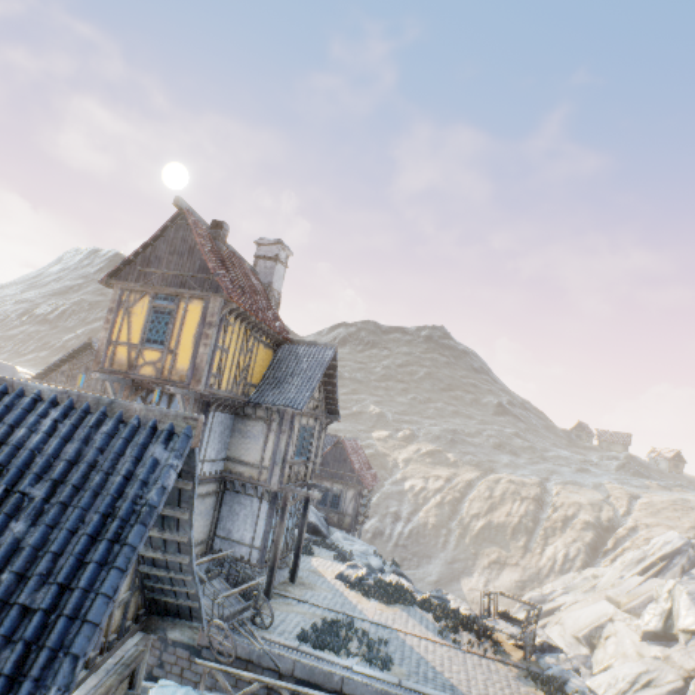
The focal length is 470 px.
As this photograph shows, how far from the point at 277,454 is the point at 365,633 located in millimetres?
6624

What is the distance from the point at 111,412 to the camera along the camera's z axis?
470cm

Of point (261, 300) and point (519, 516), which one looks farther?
point (519, 516)

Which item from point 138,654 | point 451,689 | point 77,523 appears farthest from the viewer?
point 451,689

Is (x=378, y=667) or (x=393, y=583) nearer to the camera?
(x=378, y=667)

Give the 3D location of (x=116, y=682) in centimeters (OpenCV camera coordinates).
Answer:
(-262, 378, 518)

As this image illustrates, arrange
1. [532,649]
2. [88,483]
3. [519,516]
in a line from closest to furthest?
[88,483], [532,649], [519,516]

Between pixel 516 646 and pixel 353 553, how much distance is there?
9.08 meters

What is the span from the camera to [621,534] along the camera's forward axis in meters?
56.2

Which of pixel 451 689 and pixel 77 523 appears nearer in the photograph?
pixel 77 523

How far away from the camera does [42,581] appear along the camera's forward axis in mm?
3459

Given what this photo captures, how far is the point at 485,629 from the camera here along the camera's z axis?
1816cm

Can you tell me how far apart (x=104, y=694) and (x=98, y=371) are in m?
12.1

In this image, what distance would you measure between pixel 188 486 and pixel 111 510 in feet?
3.81

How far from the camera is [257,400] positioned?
17952 millimetres

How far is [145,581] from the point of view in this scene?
20.2 feet

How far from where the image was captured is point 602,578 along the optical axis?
46290mm

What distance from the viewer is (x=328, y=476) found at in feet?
109

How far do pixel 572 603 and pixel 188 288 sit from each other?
46.1 metres

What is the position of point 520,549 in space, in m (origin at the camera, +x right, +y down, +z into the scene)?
(19.39, 22.91, 55.64)

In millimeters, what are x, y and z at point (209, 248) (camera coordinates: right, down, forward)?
(-4755, -3373, 15845)

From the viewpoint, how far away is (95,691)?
4909mm

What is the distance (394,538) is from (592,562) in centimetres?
2083
